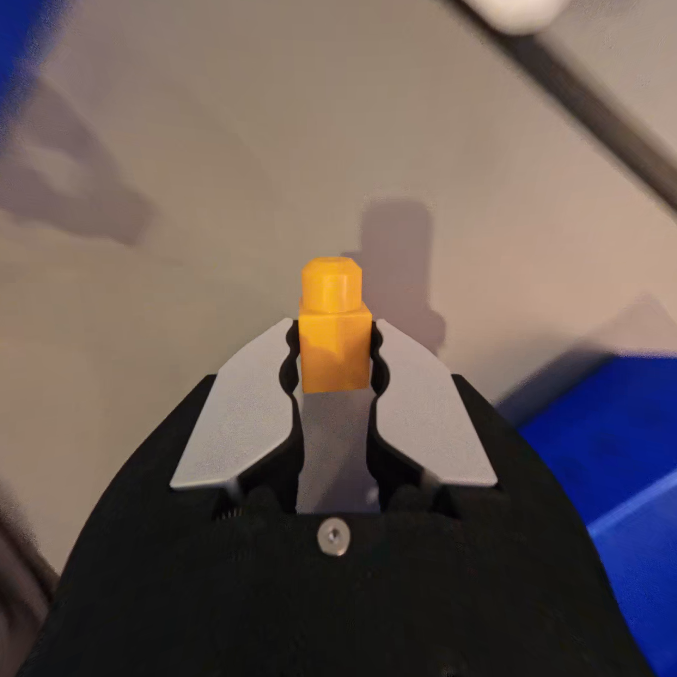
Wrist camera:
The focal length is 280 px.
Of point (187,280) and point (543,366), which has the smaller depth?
point (543,366)
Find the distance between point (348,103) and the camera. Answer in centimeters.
20.5 cm
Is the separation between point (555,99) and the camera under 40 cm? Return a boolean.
true
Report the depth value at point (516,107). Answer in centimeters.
19.1 cm
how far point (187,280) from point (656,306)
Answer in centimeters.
34.3 cm
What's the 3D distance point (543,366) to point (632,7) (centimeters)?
23.0 cm
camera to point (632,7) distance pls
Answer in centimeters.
17.7 cm
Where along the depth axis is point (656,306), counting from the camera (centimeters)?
19.1 cm
